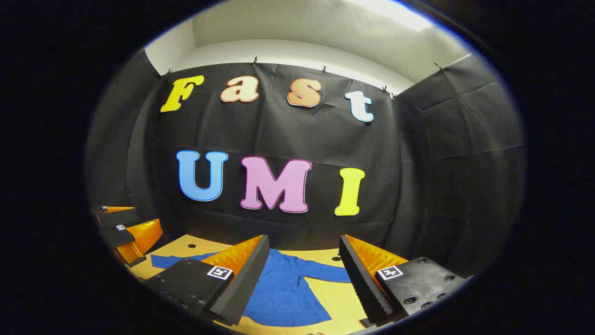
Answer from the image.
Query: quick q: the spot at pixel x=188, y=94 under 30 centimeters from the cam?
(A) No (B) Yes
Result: A
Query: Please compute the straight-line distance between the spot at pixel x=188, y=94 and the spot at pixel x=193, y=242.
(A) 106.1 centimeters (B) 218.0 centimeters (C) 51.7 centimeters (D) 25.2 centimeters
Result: A
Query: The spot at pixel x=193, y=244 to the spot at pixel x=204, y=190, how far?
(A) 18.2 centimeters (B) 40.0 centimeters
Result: B
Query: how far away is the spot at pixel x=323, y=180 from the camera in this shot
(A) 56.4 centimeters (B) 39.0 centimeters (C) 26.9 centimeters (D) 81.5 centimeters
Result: D
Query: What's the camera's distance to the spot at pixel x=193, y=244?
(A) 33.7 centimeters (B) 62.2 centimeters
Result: B
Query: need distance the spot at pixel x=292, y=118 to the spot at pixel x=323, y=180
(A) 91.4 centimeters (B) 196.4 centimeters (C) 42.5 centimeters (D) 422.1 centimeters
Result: C
